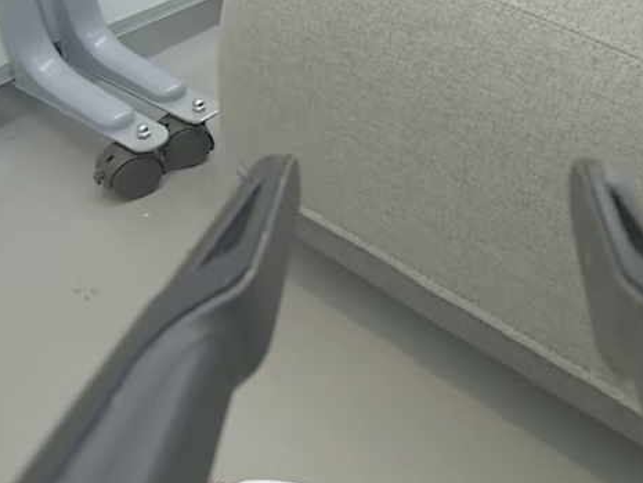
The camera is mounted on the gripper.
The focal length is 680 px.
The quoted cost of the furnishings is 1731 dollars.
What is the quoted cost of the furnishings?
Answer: 1731 dollars
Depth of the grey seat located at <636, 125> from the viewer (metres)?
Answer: roughly 0.337 m
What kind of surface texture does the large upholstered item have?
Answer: A woven, fabric-like texture.
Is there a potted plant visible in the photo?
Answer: No, there is not.
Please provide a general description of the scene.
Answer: The photo shows an indoor area with a smooth grey floor and a large light grey upholstered item on the right. At the upper left stand pale grey legs fitted with dark wheels, near a wall. Two dark gripper fingers extend into the foreground.
